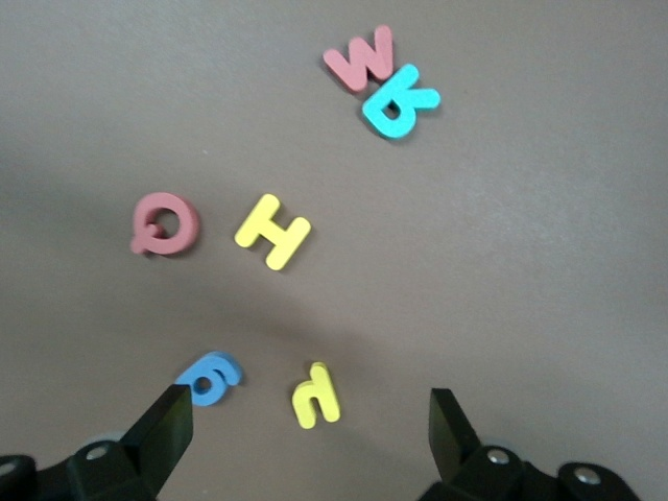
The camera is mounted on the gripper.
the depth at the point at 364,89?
208 mm.
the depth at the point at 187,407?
145 mm.
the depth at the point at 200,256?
221 mm.
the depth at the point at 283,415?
231 mm.
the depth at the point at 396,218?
216 mm.
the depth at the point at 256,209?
210 mm.
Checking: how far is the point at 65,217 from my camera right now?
220 mm.
